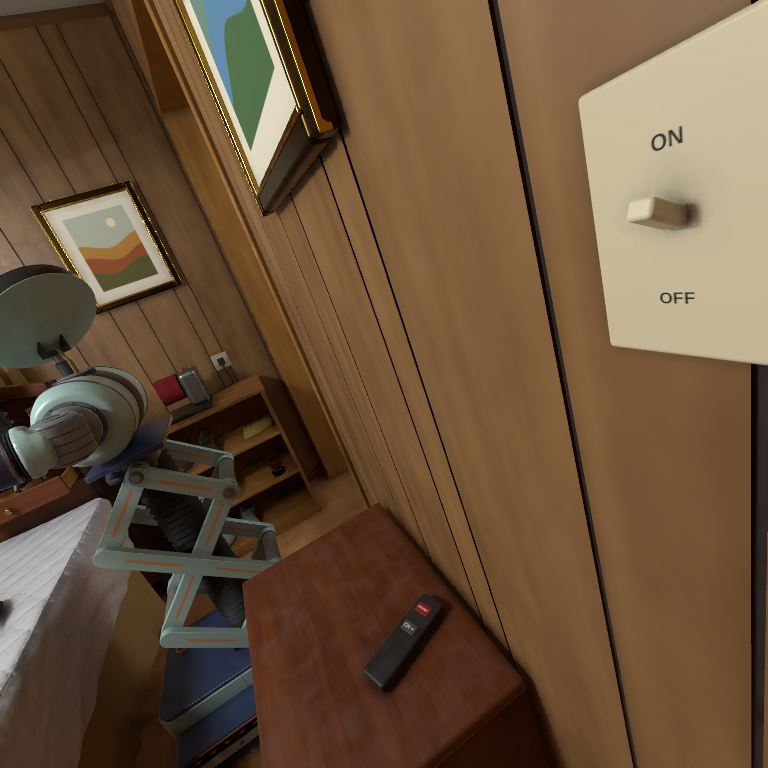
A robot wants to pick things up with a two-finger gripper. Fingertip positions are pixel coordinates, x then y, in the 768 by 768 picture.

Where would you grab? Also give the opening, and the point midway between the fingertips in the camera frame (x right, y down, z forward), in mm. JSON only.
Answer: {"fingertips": [[387, 632], [423, 658]], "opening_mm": 87, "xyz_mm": [36, 456, 681]}

